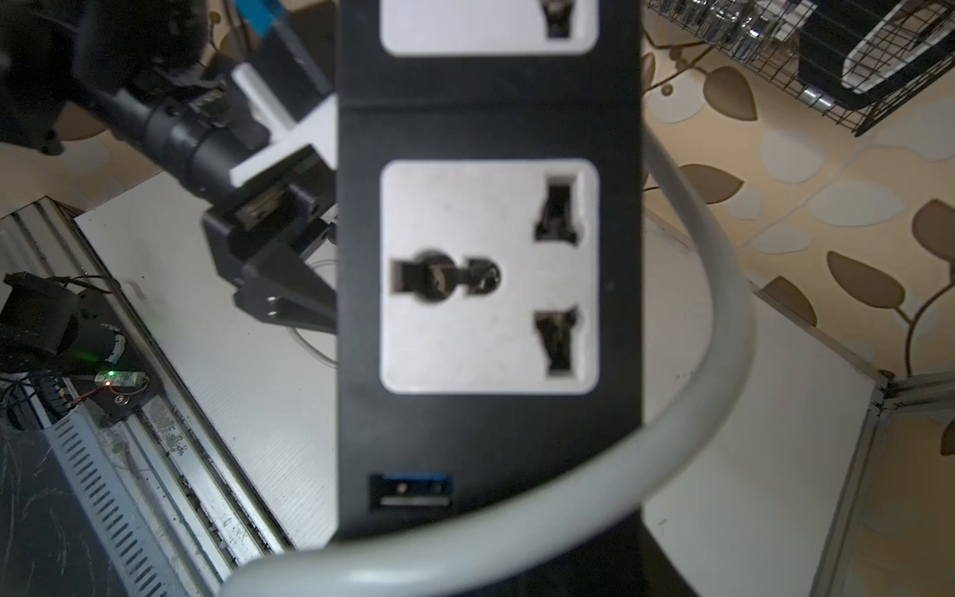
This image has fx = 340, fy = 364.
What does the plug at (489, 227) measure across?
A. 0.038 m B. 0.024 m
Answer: A. 0.038 m
